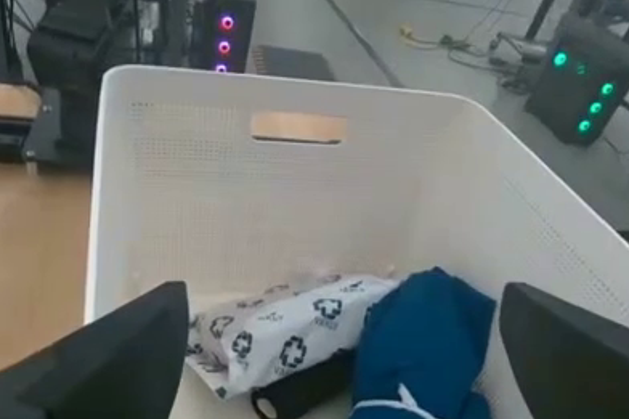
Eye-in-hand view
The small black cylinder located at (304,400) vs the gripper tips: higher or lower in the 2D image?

lower

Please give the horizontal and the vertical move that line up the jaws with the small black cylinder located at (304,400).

left: 0.3 cm, down: 20.3 cm

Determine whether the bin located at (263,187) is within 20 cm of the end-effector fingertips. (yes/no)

no

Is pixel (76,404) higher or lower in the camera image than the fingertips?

lower

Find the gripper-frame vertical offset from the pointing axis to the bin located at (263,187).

down: 5.6 cm

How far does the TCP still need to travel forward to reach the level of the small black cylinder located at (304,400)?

23.3 cm

